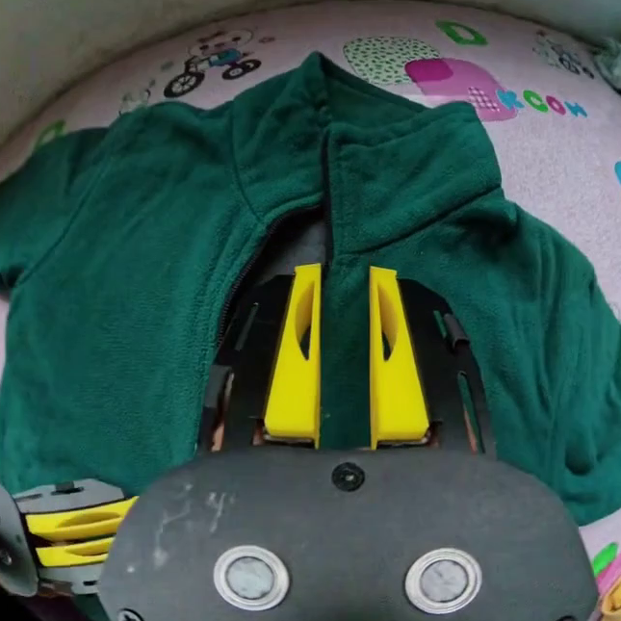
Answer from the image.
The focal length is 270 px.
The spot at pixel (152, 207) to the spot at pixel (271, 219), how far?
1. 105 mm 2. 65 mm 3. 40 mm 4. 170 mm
1. 105 mm

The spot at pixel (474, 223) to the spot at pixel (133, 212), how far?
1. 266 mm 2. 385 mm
1. 266 mm

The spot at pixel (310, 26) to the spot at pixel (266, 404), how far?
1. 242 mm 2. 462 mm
2. 462 mm

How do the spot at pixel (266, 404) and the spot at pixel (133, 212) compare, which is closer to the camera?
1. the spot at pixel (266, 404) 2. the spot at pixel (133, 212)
1. the spot at pixel (266, 404)

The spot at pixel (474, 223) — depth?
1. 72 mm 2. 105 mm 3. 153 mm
3. 153 mm

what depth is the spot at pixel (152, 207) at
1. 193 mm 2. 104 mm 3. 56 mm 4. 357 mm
1. 193 mm

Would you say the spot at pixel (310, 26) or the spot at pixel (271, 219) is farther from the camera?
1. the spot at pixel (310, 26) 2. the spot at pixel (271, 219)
1. the spot at pixel (310, 26)

